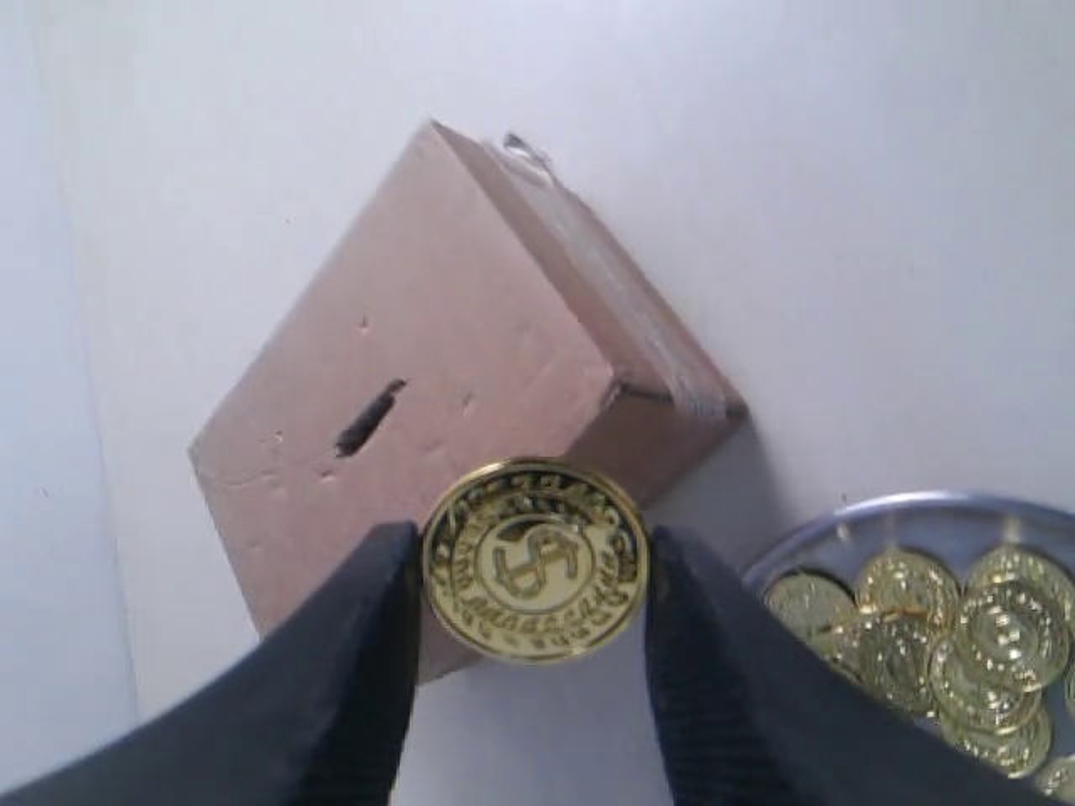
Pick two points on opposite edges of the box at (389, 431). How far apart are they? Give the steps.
Actual span ≈ 21.5 cm
Endpoints: (231, 558), (620, 247)
Span in pixels = √((620 - 231)² + (558 - 247)²) = 498 px
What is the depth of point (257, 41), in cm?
56.3
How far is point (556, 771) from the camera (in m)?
0.375
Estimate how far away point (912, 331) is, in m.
0.303
